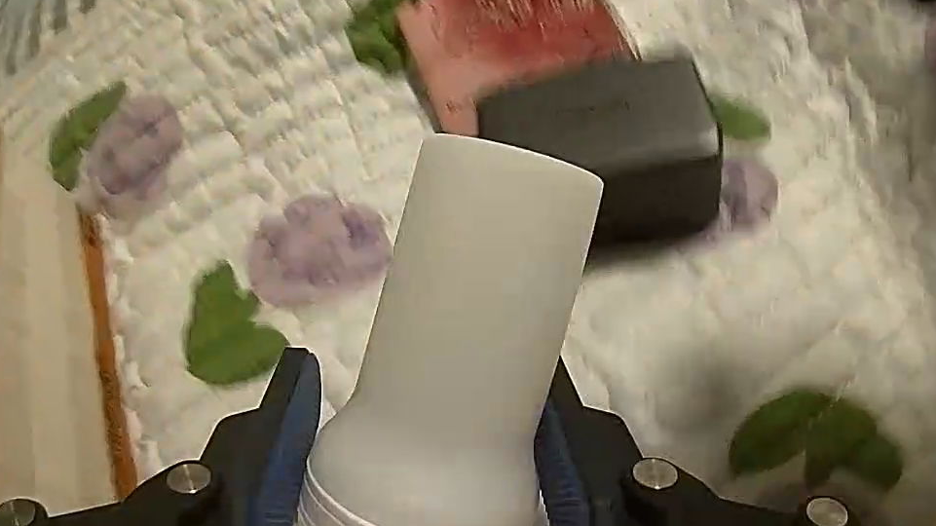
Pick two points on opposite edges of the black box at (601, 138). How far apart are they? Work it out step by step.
Physical size ≈ 5.3 cm
Opposite edges: (582, 65), (631, 248)
Size in the image = sqrt((631 - 582)^2 + (248 - 65)^2) = 189 px
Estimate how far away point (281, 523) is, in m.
0.08
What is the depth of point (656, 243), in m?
0.16
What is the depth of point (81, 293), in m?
0.17
